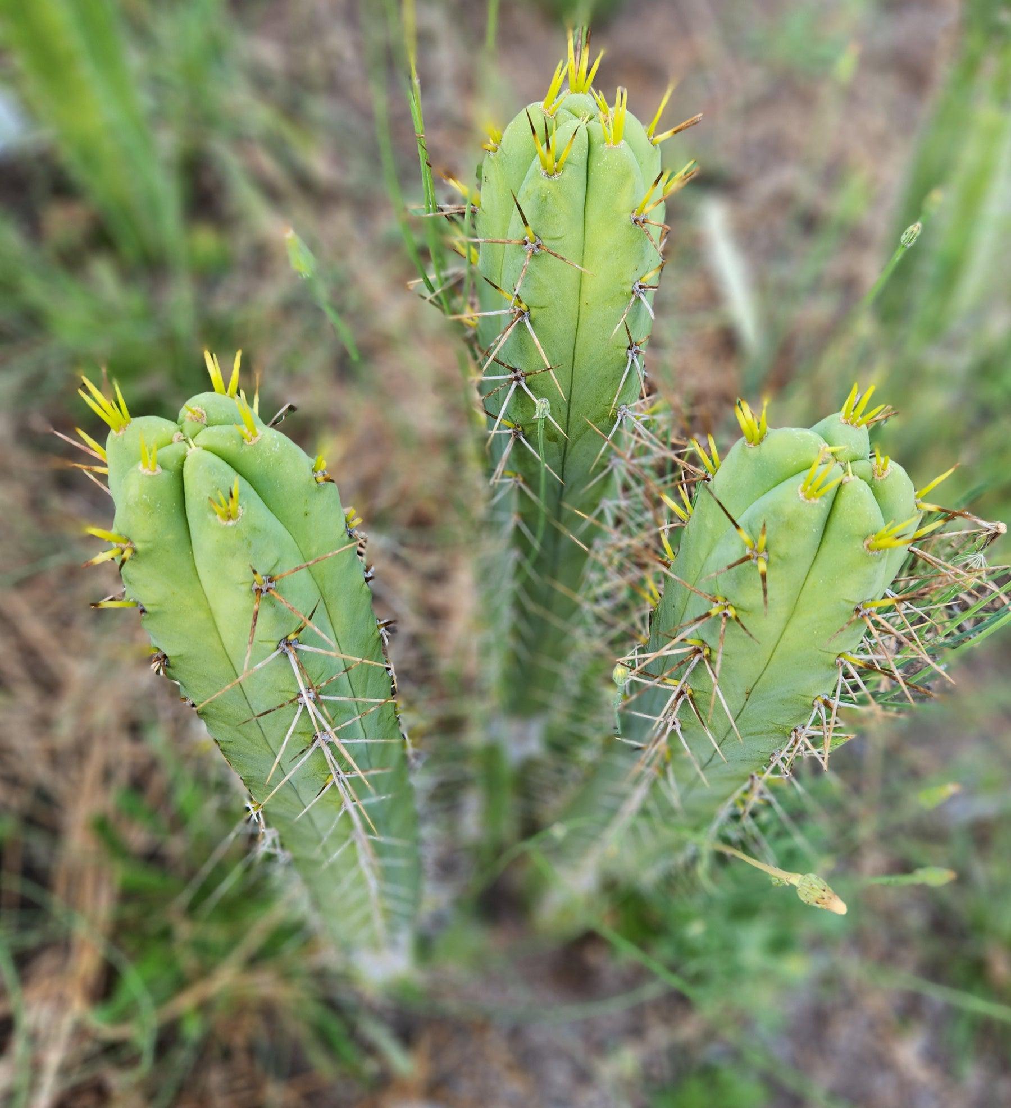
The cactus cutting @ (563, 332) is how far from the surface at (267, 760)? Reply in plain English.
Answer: The surface at (267, 760) and the cactus cutting @ (563, 332) sit about 7.6 inches from each other.
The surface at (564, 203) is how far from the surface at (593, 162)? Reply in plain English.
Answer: The surface at (593, 162) and the surface at (564, 203) sit about 0.7 inches from each other.
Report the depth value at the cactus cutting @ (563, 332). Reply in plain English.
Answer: The range from the camera to the cactus cutting @ (563, 332) is 18.5 inches.
